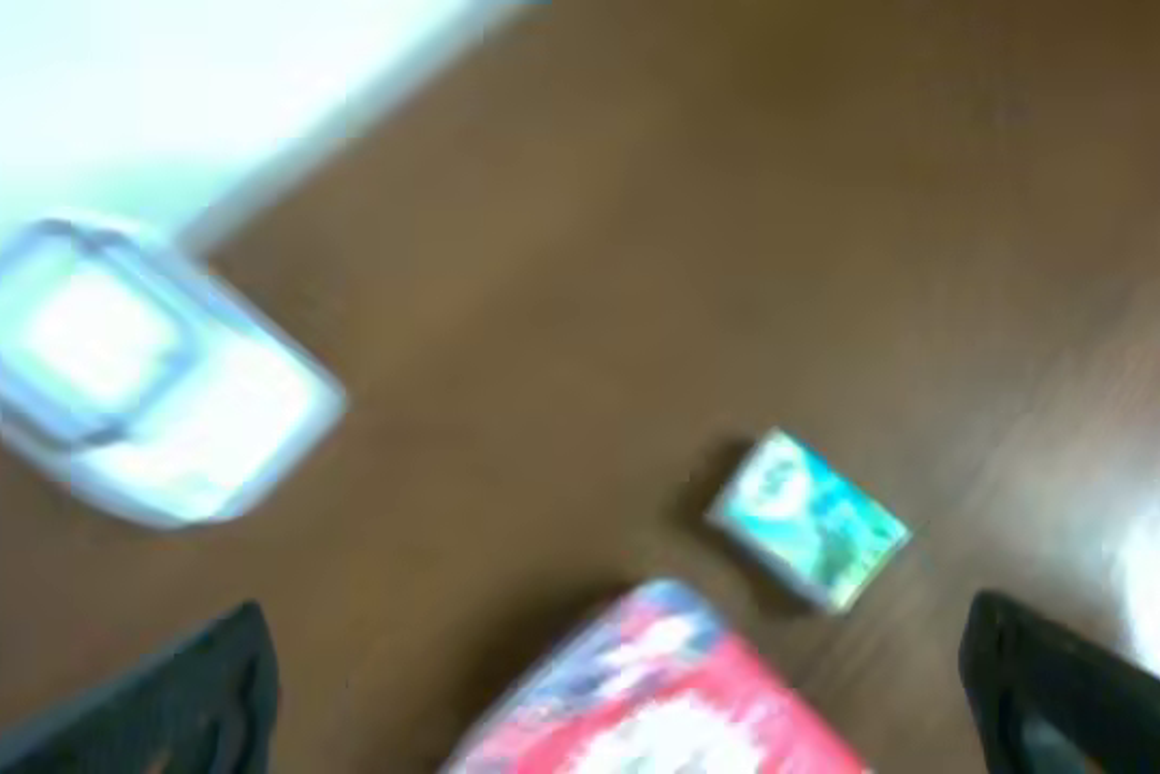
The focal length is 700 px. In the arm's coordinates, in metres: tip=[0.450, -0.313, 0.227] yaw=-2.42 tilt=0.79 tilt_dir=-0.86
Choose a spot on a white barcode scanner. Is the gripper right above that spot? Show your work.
White barcode scanner: at (127, 377)
Spot straight below the gripper: (615, 632)
Offset right in the picture ≈ -0.199 m
Offset up in the picture ≈ 0.096 m
Picture right, in the arm's axes = (cos(yaw), sin(yaw)) = (cos(-2.42), sin(-2.42)) = (-0.751, -0.661)
Picture up, in the arm's axes = (-sin(yaw), cos(yaw)) = (0.661, -0.751)
Move = offset right × picture right + offset up × picture up = -0.199 × (-0.751, -0.661) + 0.096 × (0.661, -0.751) = (0.213, 0.059) m
Target = tip + move = (0.450, -0.313) + (0.213, 0.059) = (0.663, -0.254) m
Distance to move = √(0.213² + 0.059²) = 0.221 m
Lined up (within 0.02 m)? 0.221 ≥ 0.02, so no
